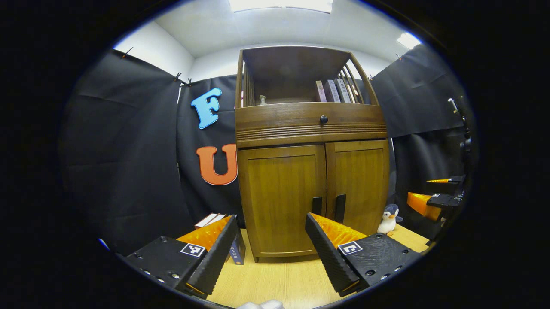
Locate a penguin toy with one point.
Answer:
(389,219)

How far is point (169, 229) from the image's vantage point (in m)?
0.55

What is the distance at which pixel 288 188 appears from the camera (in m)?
0.39

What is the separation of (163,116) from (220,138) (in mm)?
445

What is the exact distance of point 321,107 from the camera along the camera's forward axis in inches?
14.84

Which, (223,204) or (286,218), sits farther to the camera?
(223,204)

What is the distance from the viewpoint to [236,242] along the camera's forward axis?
41.8 cm

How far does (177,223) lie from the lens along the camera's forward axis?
63.7 cm

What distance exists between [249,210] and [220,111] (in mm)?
767

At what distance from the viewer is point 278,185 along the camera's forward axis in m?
0.39

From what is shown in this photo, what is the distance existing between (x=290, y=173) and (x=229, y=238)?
294mm

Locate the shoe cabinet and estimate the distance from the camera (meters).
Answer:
(311,171), 0.383 meters

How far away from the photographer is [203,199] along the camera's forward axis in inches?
33.32

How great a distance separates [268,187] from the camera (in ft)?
1.29

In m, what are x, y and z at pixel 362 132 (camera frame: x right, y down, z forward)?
(0.283, -0.087, 0.365)

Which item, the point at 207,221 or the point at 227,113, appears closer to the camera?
the point at 207,221

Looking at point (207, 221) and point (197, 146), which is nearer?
point (207, 221)

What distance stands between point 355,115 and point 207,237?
485mm

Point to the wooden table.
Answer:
[275,279]

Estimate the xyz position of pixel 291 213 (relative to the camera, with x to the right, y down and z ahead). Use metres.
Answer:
(0.060, 0.200, 0.392)
